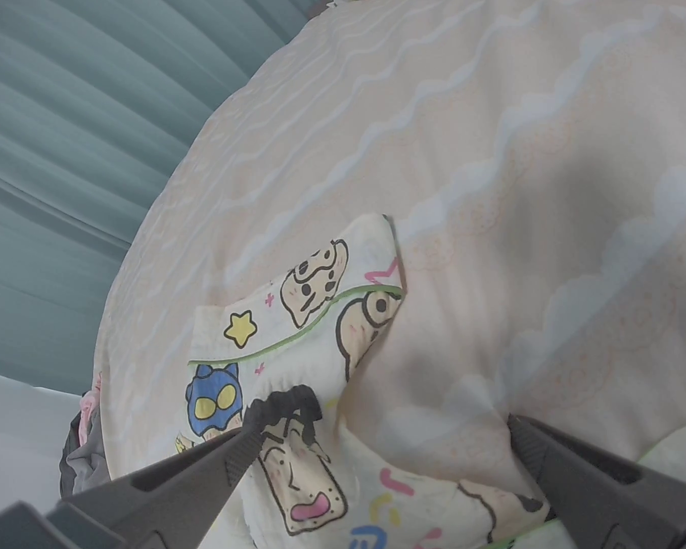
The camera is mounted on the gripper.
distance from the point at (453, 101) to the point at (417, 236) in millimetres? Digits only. 91
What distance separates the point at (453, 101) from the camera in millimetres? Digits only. 128
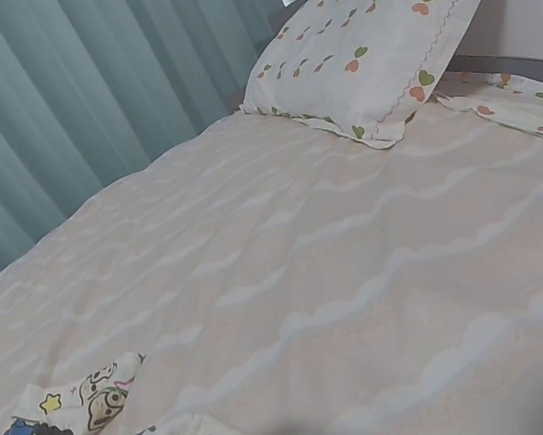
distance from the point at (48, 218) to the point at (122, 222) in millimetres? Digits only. 903
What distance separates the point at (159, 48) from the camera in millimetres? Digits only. 1330
